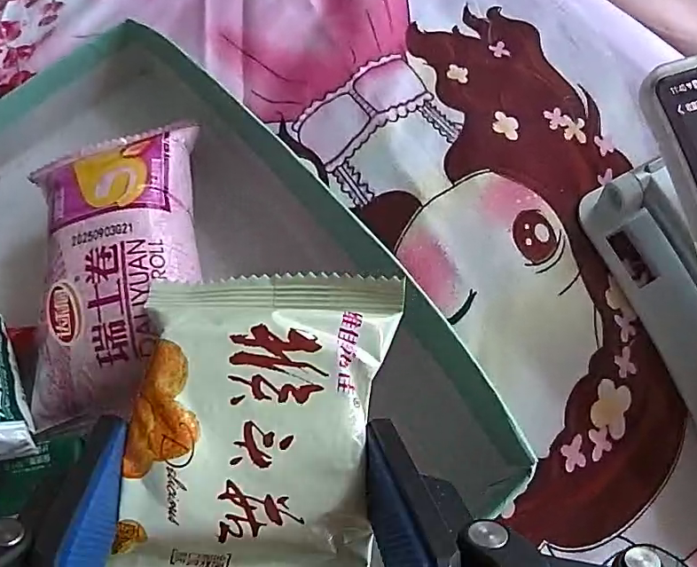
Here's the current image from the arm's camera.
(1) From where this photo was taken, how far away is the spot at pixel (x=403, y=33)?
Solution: 22.5 cm
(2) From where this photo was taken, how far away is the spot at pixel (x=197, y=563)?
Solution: 9.9 cm
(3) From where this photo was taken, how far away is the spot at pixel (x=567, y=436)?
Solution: 15.2 cm
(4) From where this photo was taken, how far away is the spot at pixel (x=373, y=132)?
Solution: 19.8 cm
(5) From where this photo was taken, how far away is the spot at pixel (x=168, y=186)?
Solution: 16.0 cm
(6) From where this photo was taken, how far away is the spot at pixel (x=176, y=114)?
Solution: 20.6 cm
